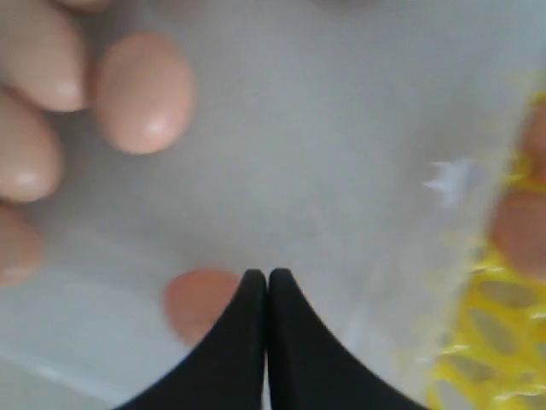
<question>how far apart the spot at pixel (498, 344) and the egg at (198, 307)</question>
<answer>17 cm</answer>
